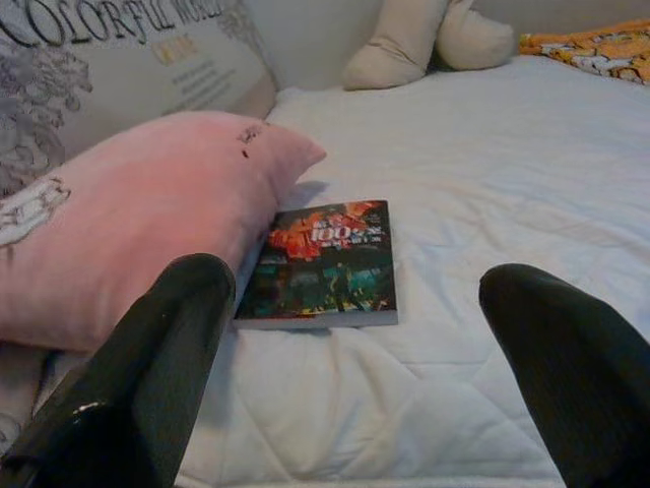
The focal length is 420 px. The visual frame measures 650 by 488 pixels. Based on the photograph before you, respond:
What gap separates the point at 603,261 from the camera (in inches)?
14.71

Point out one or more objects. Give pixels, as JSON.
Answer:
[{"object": "pale wall", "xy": [304, 42]}]

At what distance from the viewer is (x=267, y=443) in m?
0.302

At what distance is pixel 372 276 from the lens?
38.6cm

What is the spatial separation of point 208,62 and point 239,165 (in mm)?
567

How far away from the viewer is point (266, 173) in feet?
1.470

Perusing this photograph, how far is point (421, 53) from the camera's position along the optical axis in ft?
3.590

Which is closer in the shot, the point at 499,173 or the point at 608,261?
the point at 608,261

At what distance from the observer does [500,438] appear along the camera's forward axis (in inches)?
11.41

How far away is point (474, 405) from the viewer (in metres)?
0.300

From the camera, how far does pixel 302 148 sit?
0.528m

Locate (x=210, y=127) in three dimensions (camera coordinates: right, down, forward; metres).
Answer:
(-0.130, -0.128, 0.443)

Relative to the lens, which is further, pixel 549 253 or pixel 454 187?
pixel 454 187

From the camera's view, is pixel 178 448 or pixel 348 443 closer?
pixel 178 448

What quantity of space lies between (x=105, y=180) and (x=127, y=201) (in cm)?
3.9

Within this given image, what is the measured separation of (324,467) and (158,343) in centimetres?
27.3

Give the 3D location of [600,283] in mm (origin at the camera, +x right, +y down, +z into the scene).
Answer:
(231, 31, 352)

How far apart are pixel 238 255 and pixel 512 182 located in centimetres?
36.7
